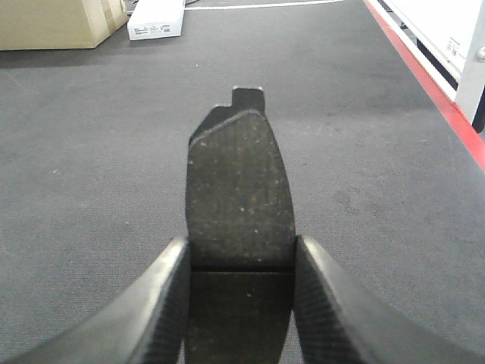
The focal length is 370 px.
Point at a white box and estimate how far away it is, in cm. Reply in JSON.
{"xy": [155, 18], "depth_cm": 102.9}
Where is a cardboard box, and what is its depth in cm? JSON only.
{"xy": [32, 24], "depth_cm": 97.4}
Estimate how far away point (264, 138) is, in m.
0.118
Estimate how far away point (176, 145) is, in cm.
60.3
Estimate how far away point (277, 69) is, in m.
0.816
